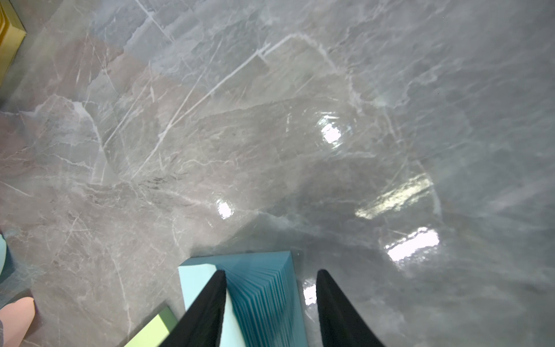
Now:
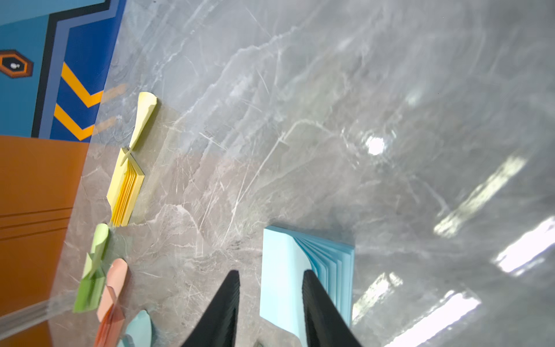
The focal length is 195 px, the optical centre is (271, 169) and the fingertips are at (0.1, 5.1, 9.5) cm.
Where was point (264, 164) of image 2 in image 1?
[225, 83]
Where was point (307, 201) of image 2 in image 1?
[270, 152]
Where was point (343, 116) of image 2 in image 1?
[360, 50]
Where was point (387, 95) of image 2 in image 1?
[430, 40]
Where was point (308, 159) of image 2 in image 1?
[290, 95]
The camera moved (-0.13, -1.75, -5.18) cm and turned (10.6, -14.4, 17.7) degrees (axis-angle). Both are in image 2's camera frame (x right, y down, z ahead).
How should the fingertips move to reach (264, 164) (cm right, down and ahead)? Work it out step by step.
In image 1: (225, 83)
Lens distortion: small, but non-square pixels can throw off triangulation
Depth by eye ≈ 19.2 cm
Right of the camera = (x − centre x) × depth ÷ focal length = (264 − 271) × 19.2 ÷ 195 = -0.7 cm
Down from the camera = (y − centre y) × depth ÷ focal length = (164 − 169) × 19.2 ÷ 195 = -0.5 cm
Offset = (right, down, depth) − fingertips = (-0.7, -0.5, 19.2) − (0.1, 5.1, 9.5) = (-0.8, -5.6, 9.7) cm
Between the fingers? no
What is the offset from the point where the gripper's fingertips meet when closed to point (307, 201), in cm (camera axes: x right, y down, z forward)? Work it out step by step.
In image 1: (270, 152)
Lens distortion: small, but non-square pixels can throw off triangulation
Depth by eye ≈ 16.9 cm
Right of the camera ≈ 3.1 cm
Down from the camera ≈ 2.6 cm
Offset = (right, down, depth) − fingertips = (3.1, 2.6, 16.9) − (0.1, 5.1, 9.5) = (3.0, -2.5, 7.4) cm
Between the fingers? no
